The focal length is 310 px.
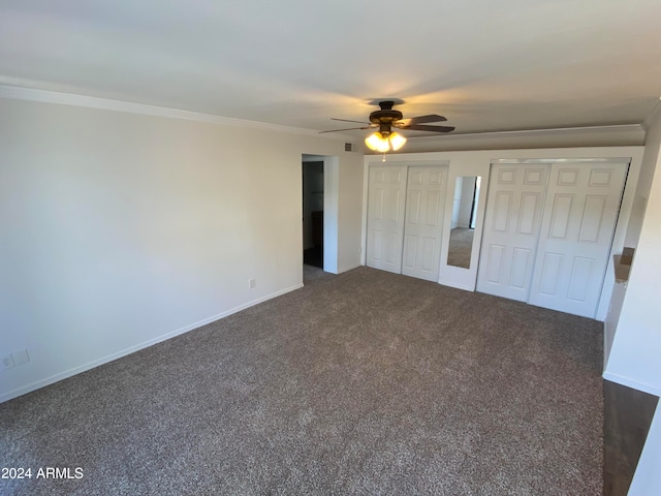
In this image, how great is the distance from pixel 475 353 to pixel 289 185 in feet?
10.1

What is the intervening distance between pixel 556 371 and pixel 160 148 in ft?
14.2

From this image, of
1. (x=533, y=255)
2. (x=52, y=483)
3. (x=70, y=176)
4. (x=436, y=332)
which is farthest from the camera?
(x=533, y=255)

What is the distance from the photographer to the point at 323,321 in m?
3.78

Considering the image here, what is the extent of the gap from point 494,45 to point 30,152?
3.19m

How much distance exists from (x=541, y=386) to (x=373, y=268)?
11.5 feet

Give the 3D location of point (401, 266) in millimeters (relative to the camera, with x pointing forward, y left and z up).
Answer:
(5602, -1283, -328)

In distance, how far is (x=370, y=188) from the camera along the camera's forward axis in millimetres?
5699

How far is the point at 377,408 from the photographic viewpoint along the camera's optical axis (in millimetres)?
2414

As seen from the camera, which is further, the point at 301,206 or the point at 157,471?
the point at 301,206

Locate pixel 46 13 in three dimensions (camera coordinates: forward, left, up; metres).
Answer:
(1.26, 1.16, 0.96)

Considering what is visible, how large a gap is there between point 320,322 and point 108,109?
297 cm

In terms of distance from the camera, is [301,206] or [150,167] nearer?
[150,167]

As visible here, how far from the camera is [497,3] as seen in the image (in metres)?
1.13

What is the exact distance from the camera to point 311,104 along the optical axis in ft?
9.12

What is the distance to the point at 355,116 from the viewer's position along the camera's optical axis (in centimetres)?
330

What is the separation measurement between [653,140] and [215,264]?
4656mm

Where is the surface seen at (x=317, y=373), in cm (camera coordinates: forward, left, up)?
(282, 12, -115)

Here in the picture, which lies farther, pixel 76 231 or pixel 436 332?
pixel 436 332

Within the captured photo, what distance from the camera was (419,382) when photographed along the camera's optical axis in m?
2.71

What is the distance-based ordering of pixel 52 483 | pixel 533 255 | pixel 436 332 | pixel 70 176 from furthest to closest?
pixel 533 255 > pixel 436 332 > pixel 70 176 > pixel 52 483

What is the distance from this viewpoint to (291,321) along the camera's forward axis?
12.4 feet

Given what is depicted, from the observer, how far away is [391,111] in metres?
2.60
